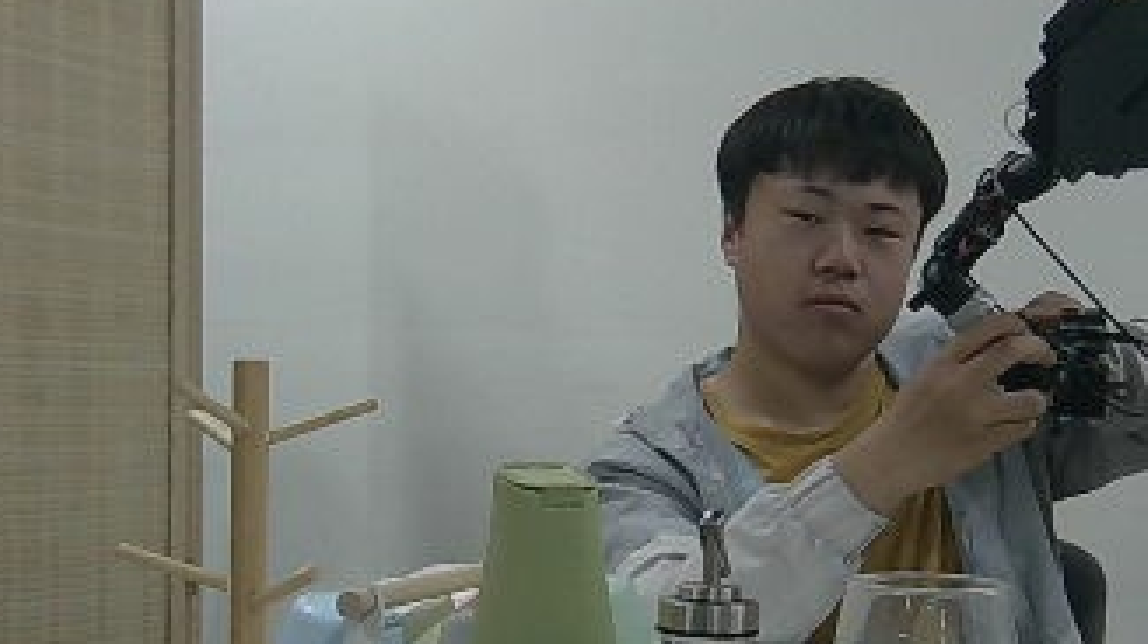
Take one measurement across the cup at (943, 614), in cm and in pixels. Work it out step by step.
Actual size ≈ 6.6 cm
Opposite edges: (842, 602), (1016, 624)
Size in the image = sqrt((1016 - 842)^2 + (624 - 602)^2) = 175 px
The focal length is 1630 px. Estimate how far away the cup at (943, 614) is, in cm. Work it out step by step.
Depth = focal length * actual size / size in the image = 1630 * 6.6 / 175 = 61.5 cm
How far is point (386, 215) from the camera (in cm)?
274.0
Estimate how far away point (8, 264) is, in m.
1.720
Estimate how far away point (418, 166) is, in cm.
272.1
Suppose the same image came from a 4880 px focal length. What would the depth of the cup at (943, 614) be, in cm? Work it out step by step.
Depth = focal length * actual size / size in the image = 4880 * 6.6 / 175 = 184.0 cm
